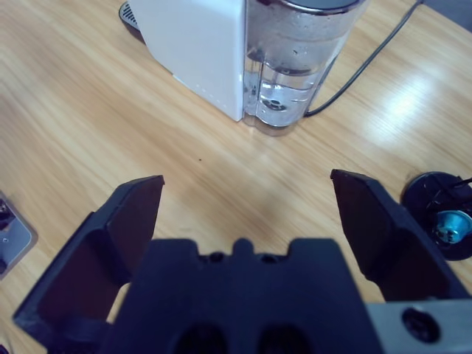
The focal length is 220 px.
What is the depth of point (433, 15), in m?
0.372
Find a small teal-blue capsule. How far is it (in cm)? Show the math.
Location: (451, 225)
Edges: (452, 210), (452, 244)
Apparent size = 244 − 210 = 34 px
Physical size ≈ 3.6 cm
Distance = focal length × physical size / apparent size = 220 × 3.6 / 34 = 23.3 cm
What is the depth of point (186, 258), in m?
0.055
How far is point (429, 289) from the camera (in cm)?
6.2
